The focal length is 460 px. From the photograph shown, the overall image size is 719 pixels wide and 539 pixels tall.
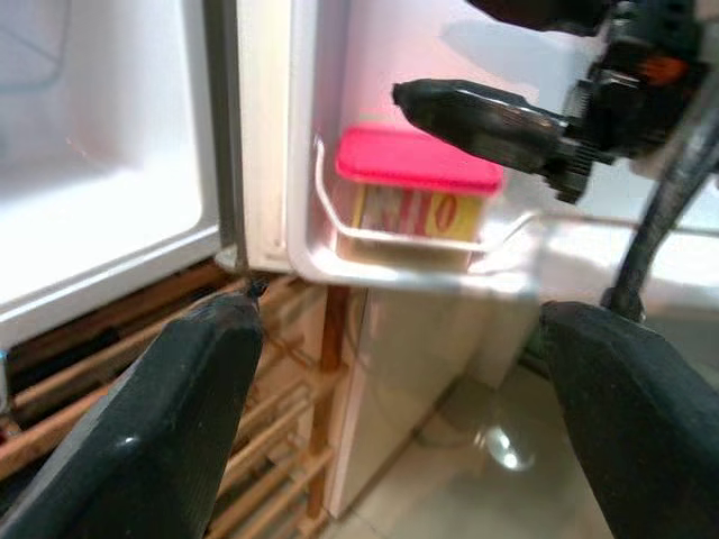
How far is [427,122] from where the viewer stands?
0.174 meters

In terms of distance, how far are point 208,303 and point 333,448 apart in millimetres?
688

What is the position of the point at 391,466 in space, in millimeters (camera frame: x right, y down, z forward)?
(59, 403, 936)

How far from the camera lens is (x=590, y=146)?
0.538 ft

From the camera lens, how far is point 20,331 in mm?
283

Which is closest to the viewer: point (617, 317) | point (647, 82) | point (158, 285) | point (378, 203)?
point (617, 317)

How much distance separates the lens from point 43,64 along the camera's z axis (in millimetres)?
400

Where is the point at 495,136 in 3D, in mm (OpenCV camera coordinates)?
(49, -49, 167)

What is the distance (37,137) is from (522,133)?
43.9 cm

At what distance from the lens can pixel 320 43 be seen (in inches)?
8.41

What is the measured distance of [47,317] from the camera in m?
0.294

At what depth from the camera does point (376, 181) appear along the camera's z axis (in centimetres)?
24.7

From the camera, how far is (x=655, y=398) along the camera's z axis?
0.208 ft

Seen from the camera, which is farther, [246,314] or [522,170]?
[522,170]

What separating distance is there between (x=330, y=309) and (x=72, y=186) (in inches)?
11.02

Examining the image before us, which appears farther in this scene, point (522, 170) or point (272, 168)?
point (272, 168)

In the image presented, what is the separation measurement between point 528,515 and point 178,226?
87.6cm

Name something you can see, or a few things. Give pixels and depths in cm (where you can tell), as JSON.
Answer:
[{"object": "pink-lidded tub", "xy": [418, 185], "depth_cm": 24.8}, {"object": "wire rail", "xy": [339, 227]}]
